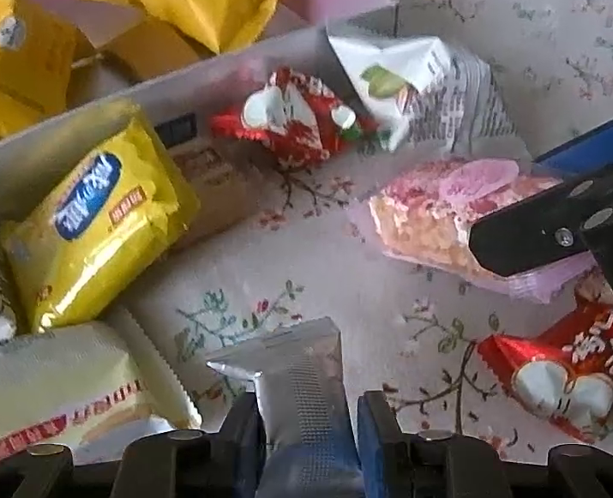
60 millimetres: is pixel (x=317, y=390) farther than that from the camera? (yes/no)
Yes

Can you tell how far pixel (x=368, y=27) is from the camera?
28.0 centimetres

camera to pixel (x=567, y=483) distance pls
8.1 centimetres

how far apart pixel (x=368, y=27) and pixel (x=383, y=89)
4.0 centimetres

